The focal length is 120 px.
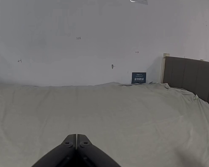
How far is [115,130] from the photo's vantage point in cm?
47.3

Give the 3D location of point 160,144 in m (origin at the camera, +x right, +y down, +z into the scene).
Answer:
(0.222, 0.225, 0.391)

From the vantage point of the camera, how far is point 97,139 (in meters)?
0.411

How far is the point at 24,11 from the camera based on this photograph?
2.946 feet

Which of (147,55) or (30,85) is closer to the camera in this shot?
(30,85)

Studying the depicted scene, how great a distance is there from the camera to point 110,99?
2.608ft

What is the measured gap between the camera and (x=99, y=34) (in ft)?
3.683

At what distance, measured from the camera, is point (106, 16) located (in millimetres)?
1092

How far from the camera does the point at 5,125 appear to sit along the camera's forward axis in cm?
37.8

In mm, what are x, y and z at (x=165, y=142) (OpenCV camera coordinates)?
(249, 223, 403)

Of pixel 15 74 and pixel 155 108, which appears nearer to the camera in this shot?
pixel 155 108

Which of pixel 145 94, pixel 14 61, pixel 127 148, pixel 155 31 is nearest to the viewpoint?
pixel 127 148

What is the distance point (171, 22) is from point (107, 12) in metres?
0.820

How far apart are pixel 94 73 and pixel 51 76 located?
1.424ft

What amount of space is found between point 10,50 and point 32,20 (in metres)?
0.412

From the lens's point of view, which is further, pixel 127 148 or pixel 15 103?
pixel 15 103

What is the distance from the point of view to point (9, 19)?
2.872 feet

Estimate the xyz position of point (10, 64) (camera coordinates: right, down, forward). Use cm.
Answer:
(-100.1, -21.7, 100.1)

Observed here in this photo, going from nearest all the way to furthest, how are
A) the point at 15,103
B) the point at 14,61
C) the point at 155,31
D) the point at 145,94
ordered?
the point at 15,103 → the point at 145,94 → the point at 14,61 → the point at 155,31

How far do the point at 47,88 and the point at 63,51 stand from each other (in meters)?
0.404

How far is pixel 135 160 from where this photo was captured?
12.89 inches

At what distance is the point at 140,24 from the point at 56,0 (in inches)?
35.62

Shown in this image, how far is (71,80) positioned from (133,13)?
97.8cm
